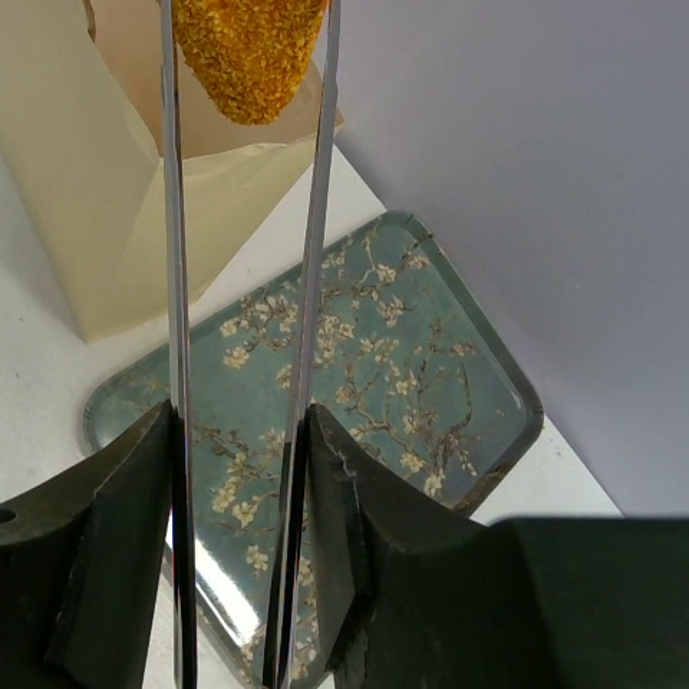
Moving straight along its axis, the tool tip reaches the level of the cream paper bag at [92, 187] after 0.189m.
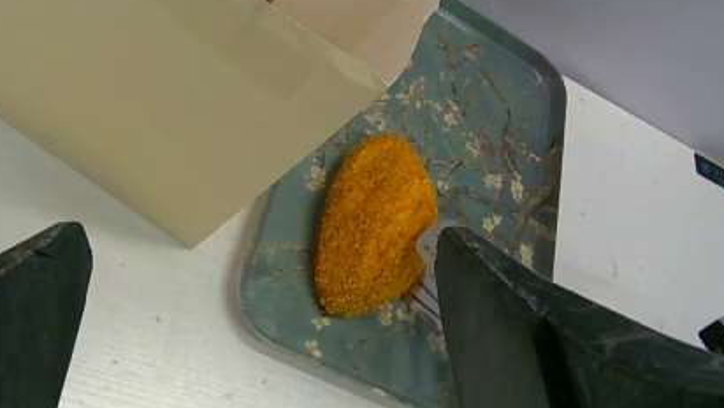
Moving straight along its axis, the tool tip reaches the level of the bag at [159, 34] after 0.192m.
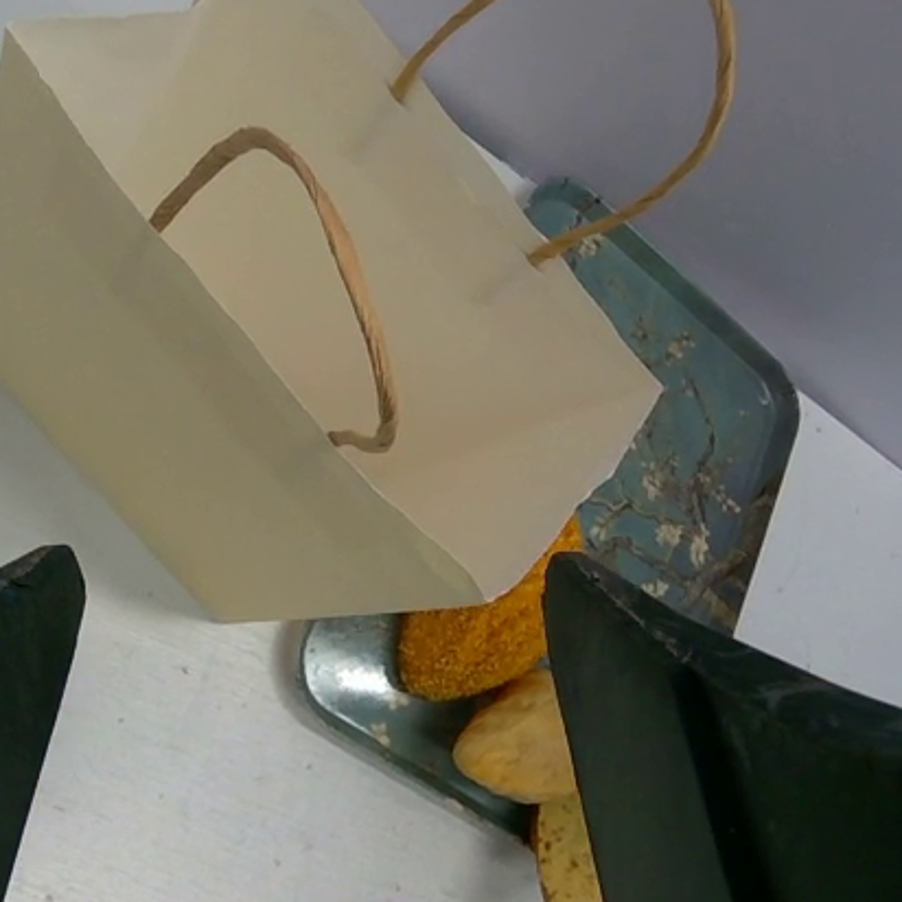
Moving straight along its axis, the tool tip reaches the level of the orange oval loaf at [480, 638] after 0.165m.
